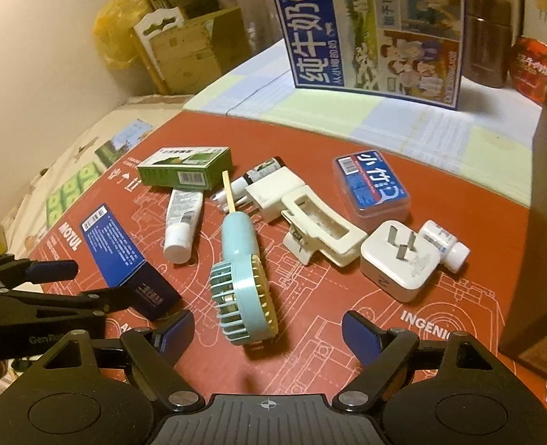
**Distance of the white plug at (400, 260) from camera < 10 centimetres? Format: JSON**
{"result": false}

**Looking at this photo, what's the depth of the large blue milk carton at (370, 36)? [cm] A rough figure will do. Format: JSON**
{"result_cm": 34}

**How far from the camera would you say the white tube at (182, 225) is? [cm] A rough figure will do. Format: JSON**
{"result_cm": 28}

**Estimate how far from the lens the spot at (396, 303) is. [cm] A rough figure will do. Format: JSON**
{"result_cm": 21}

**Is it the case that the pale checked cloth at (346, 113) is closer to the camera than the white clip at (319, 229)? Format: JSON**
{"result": false}

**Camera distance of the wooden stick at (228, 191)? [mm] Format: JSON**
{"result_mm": 301}

